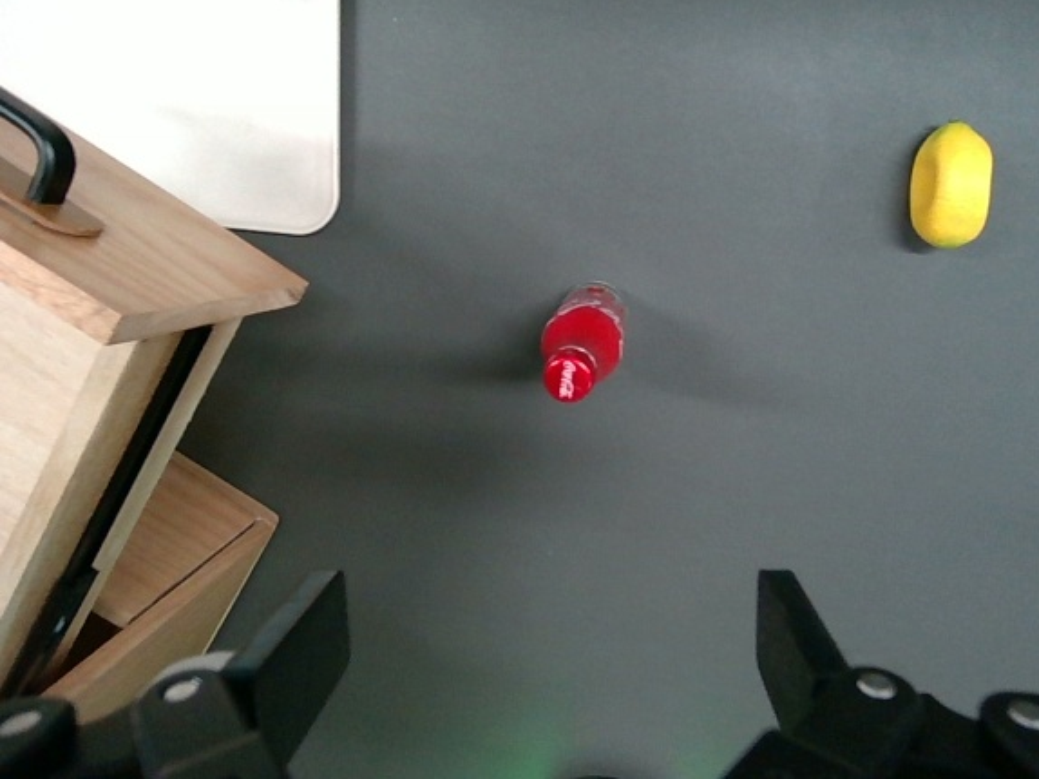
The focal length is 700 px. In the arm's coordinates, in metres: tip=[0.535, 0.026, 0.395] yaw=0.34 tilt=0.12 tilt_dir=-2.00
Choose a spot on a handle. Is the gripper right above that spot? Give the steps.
Handle: pixel (55, 173)
Spot straight below the gripper: (613, 329)
Error right in the picture ≈ -0.227 m
Error up in the picture ≈ 0.097 m
Picture right, in the arm's axes = (cos(yaw), sin(yaw)) = (cos(0.34), sin(0.34)) = (0.943, 0.333)
Picture up, in the arm's axes = (-sin(yaw), cos(yaw)) = (-0.333, 0.943)
Move = error right × picture right + error up × picture up = -0.227 × (0.943, 0.333) + 0.097 × (-0.333, 0.943) = (-0.246, 0.016) m
New position = tip + move = (0.535, 0.026) + (-0.246, 0.016) = (0.289, 0.042) m
Distance to move = √((-0.246)² + 0.016²) = 0.247 m
Lined up (within 0.02 m)? 0.247 ≥ 0.02, so no
